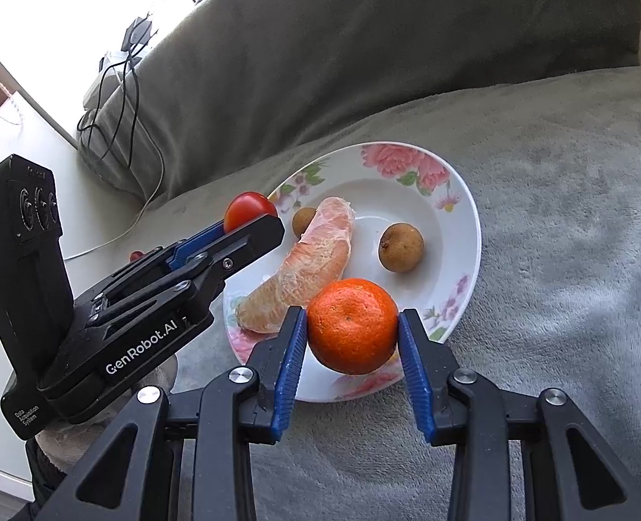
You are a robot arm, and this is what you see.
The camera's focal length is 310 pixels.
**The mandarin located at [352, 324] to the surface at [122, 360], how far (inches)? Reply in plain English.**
The Euclidean distance from the mandarin located at [352, 324] to the surface at [122, 360] measures 3.5 in.

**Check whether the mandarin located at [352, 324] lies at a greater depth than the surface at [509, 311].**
No

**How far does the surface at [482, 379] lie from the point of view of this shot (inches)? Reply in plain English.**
The distance between the lens and the surface at [482, 379] is 2.9 in.

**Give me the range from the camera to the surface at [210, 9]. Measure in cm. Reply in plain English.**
The surface at [210, 9] has a depth from the camera of 22.0 cm.

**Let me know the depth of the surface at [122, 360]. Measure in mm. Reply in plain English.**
The camera sees the surface at [122, 360] at a depth of 93 mm.

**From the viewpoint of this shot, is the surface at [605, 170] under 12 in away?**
Yes

